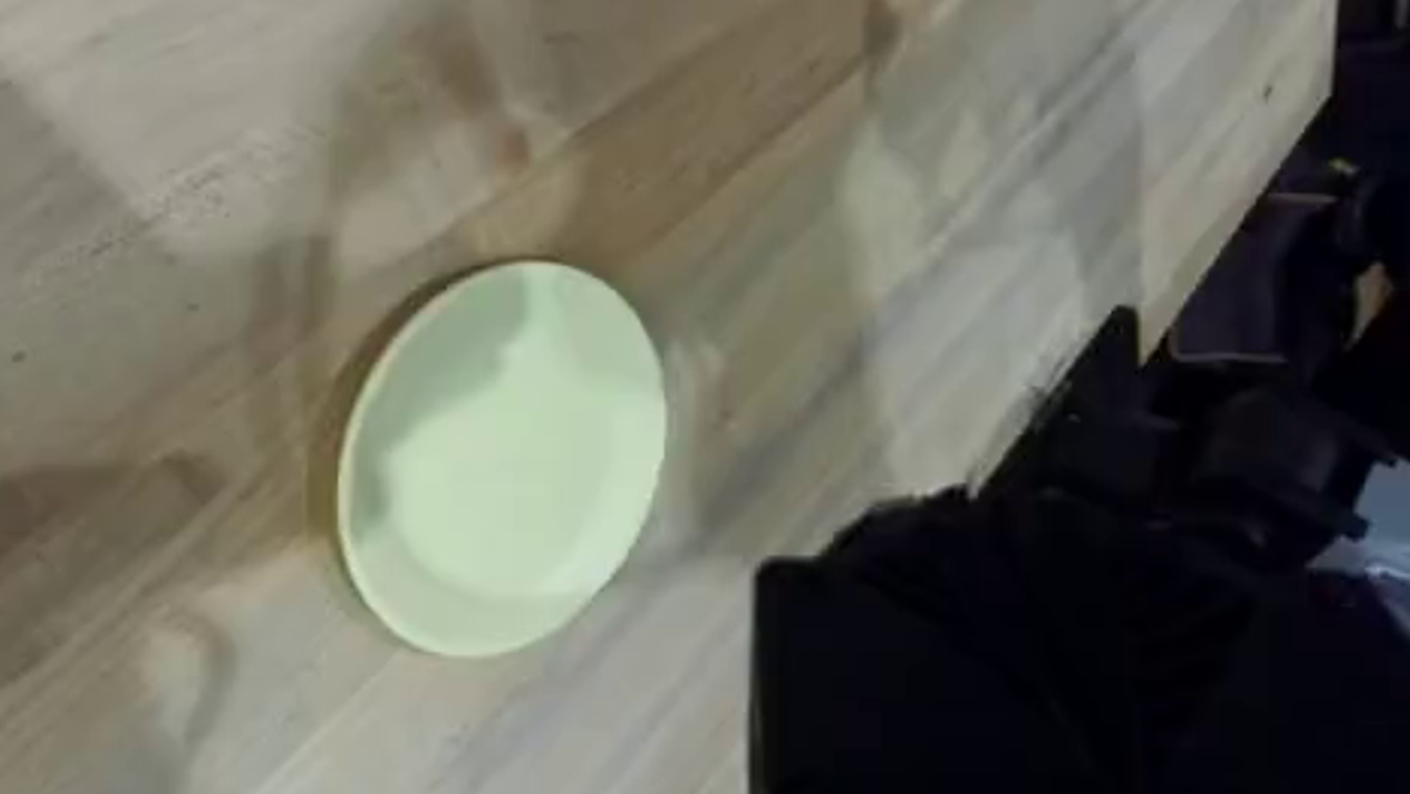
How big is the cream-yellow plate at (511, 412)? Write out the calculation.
True span: about 11.4 cm
Opposite edges: (409, 641), (590, 280)
Apparent span = sqrt((590 - 409)^2 + (641 - 280)^2) = 404 px
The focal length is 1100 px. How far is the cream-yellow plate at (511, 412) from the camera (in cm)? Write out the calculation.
Distance = focal length * true span / apparent span = 1100 * 11.4 / 404 = 31.0 cm
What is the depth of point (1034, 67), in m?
0.503
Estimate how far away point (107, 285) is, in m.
0.228
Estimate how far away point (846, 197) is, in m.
0.419
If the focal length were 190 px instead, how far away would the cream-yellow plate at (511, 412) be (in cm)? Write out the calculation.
Distance = focal length * true span / apparent span = 190 * 11.4 / 404 = 5.4 cm
